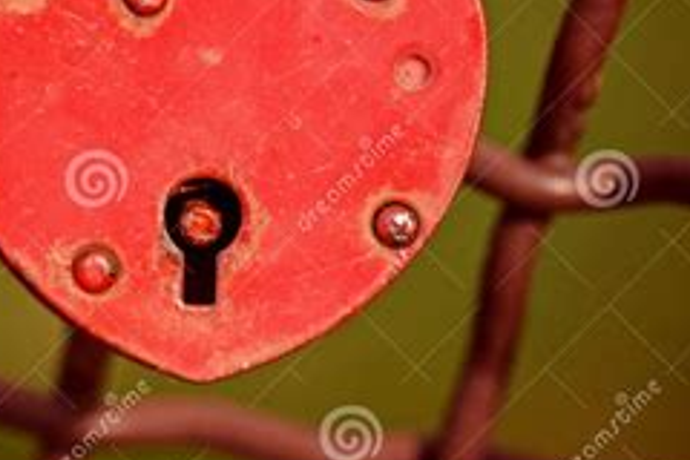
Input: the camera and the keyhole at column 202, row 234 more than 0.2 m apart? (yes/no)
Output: yes
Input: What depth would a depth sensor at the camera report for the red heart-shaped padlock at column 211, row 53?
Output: That's 0.387 m.
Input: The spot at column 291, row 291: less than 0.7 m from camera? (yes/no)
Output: yes
